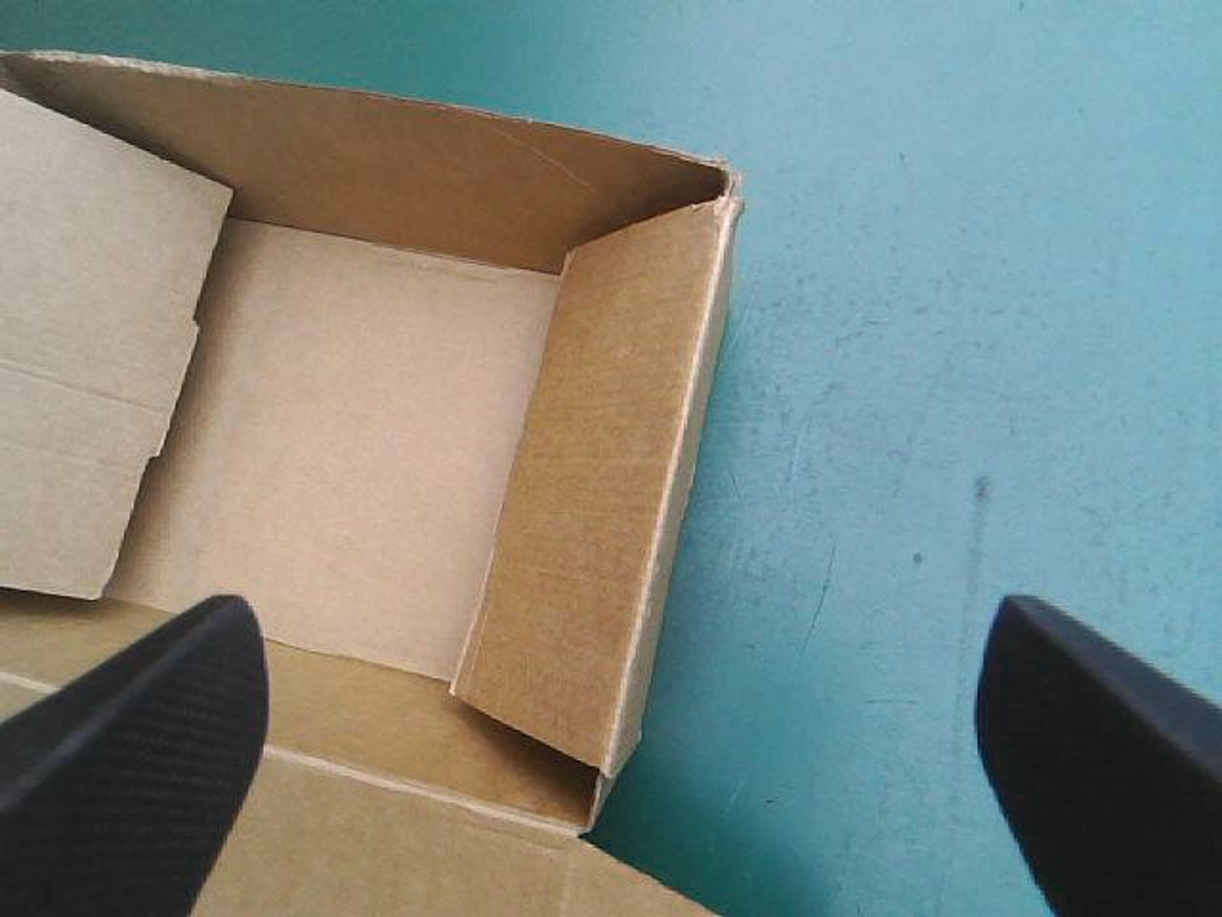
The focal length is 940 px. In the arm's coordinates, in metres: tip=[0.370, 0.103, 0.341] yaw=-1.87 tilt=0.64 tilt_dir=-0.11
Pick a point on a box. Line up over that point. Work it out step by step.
Box: at (434, 339)
Going straight down, the gripper lands at: (699, 671)
Error right in the picture ≈ -0.114 m
Error up in the picture ≈ 0.139 m
Picture right, in the arm's axes = (cos(yaw), sin(yaw)) = (cos(-1.87), sin(-1.87)) = (-0.295, -0.956)
Picture up, in the arm's axes = (-sin(yaw), cos(yaw)) = (0.956, -0.295)
Move = error right · picture right + error up · picture up = -0.114 · (-0.295, -0.956) + 0.139 · (0.956, -0.295) = (0.167, 0.068) m
Goal = tip + move = (0.370, 0.103) + (0.167, 0.068) = (0.537, 0.171) m
Length of the move = √(0.167² + 0.068²) = 0.180 m
Already lined up (within 0.02 m)? 0.180 ≥ 0.02, so no
